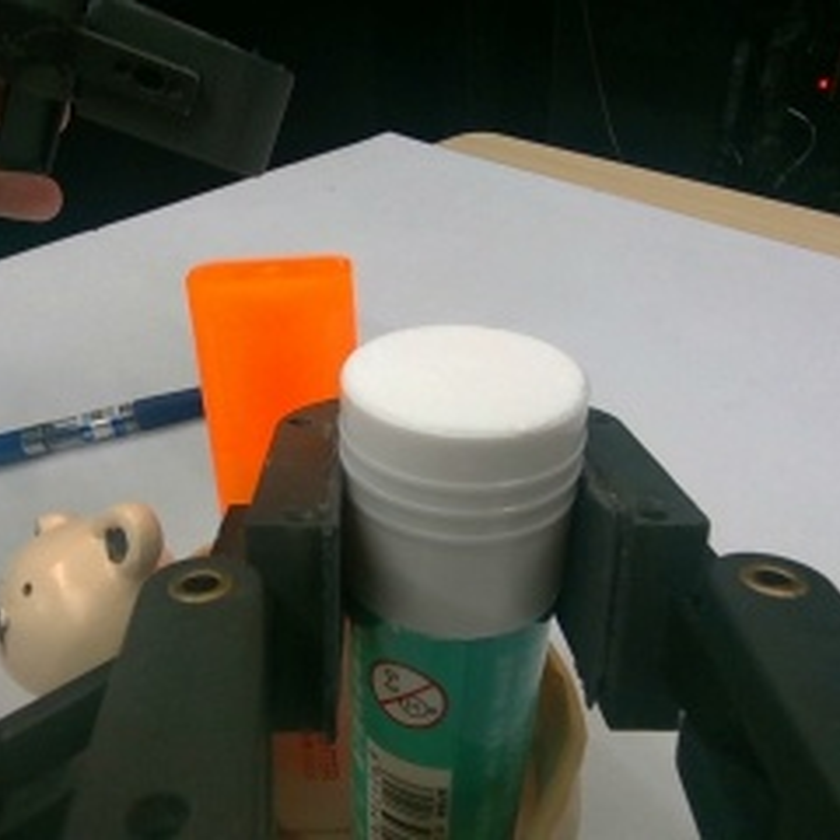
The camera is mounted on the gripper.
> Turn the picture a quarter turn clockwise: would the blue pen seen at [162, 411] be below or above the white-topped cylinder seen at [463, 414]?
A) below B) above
B
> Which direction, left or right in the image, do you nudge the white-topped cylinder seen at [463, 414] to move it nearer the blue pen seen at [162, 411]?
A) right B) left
B
